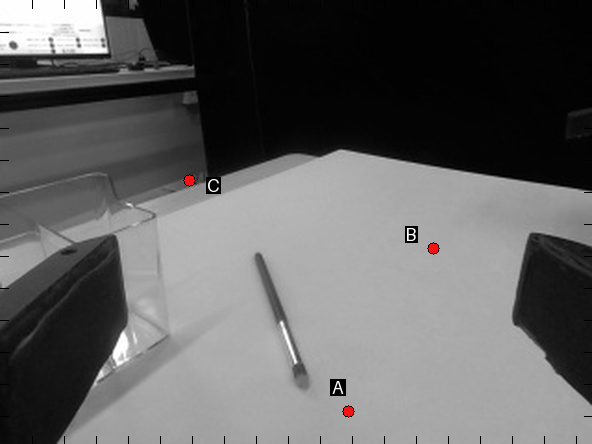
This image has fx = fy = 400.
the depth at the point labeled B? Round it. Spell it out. thirty-eight centimetres
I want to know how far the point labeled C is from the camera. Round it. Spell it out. two hundred three centimetres
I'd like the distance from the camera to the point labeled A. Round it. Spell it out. twenty-one centimetres
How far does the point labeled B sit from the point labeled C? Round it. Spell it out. one hundred eighty centimetres
